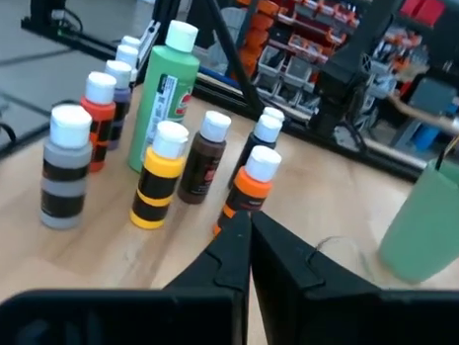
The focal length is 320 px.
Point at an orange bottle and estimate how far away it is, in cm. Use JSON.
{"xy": [251, 188], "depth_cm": 28.1}
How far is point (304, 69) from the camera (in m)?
2.179
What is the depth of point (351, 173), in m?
0.569
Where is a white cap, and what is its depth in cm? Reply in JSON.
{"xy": [71, 119], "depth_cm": 22.2}
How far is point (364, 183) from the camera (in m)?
0.551
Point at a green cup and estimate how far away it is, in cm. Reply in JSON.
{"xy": [446, 217], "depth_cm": 30.8}
